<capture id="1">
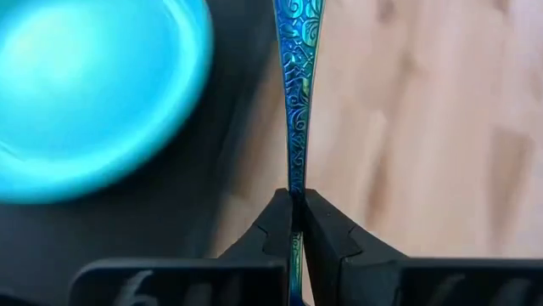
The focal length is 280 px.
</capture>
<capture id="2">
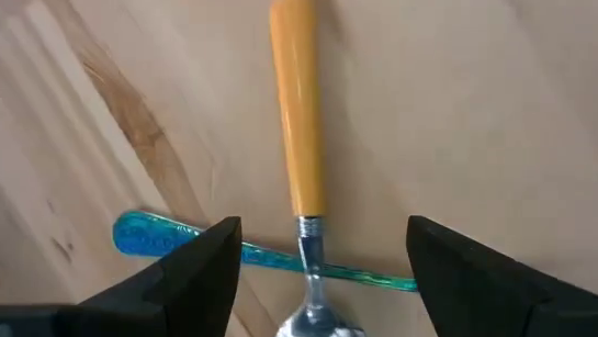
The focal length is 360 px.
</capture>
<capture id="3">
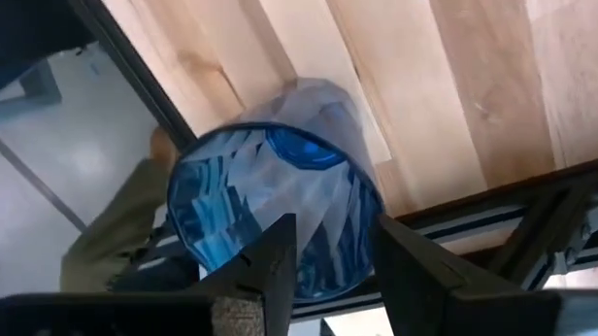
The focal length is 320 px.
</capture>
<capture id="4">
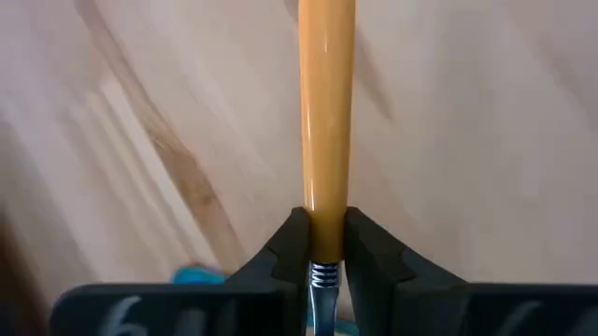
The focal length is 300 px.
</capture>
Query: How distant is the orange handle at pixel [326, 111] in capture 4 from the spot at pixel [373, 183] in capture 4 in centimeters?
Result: My estimate is 7.0 cm.
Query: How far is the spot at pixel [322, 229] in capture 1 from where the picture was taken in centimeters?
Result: Close to 7.2 cm.
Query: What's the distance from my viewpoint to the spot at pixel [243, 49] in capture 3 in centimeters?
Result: Depth: 20.5 cm.
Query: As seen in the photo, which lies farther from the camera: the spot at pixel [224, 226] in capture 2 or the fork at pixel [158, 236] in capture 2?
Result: It would be the fork at pixel [158, 236] in capture 2.
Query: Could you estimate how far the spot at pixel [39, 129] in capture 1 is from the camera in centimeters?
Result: It's about 22.9 cm away.
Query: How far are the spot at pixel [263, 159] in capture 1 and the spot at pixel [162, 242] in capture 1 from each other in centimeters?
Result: Around 10.4 cm, point to point.
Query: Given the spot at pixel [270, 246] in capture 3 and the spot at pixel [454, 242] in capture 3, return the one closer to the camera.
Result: The spot at pixel [270, 246] in capture 3, I think.
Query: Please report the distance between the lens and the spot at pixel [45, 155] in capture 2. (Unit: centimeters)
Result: 16.0 cm or so.
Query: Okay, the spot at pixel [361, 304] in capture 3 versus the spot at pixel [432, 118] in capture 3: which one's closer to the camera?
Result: The spot at pixel [432, 118] in capture 3 is closer to the camera.
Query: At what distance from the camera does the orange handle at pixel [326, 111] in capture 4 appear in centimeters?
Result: Roughly 8.6 cm from the viewpoint.
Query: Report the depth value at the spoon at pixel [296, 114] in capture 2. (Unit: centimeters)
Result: I'd say 15.3 cm.
